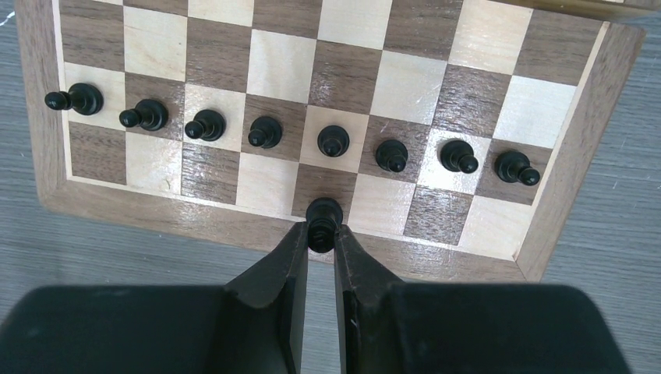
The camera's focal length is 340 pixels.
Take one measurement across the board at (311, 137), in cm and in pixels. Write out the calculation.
Real size ≈ 28.8 cm
Edge pixels: (32, 135), (598, 141)
Apparent size = √((598 − 32)² + (141 − 135)²) = 566 px
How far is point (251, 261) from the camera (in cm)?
22.1
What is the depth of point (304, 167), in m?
0.174
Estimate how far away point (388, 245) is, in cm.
18.5
